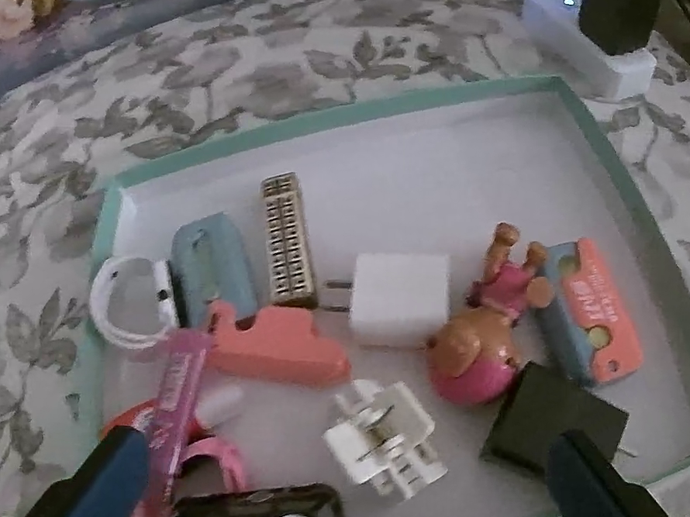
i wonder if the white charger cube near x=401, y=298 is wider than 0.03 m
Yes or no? Yes.
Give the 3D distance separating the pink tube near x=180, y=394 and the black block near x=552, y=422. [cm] They're about 15.2 cm apart.
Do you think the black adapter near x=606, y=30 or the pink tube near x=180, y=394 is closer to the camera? That's the pink tube.
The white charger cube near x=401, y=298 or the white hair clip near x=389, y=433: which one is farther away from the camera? the white charger cube
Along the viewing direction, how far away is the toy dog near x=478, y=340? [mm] 174 mm from the camera.
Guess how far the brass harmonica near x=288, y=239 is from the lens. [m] The brass harmonica near x=288, y=239 sits about 0.240 m away.
